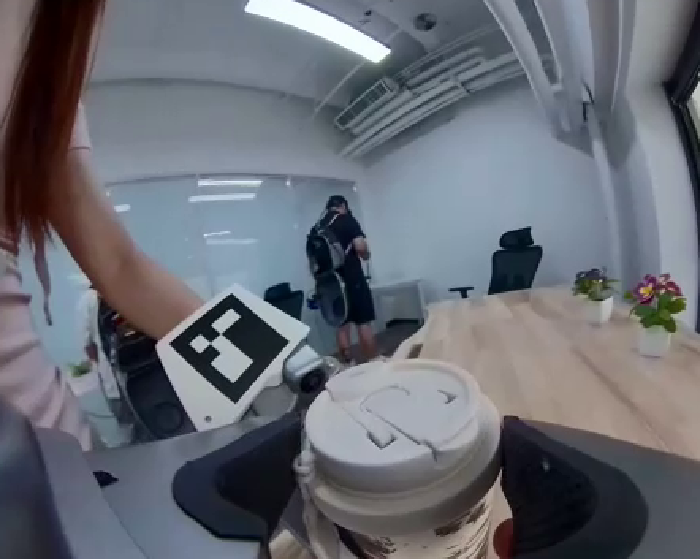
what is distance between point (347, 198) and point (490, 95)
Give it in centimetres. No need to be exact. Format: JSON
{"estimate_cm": 245}
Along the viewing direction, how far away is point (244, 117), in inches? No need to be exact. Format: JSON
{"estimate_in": 106}
